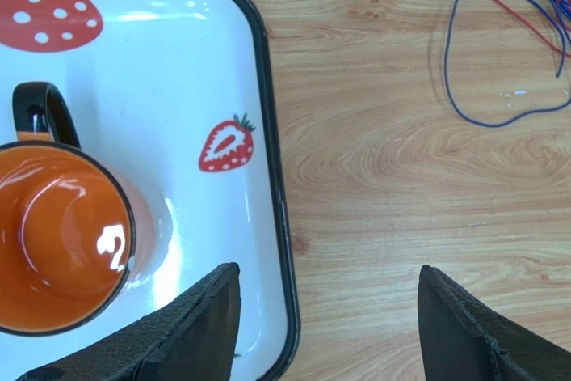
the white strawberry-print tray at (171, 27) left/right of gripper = left
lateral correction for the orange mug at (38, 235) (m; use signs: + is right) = -0.174
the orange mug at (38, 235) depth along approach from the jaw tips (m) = 0.105
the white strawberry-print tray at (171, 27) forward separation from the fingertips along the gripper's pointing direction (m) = 0.221
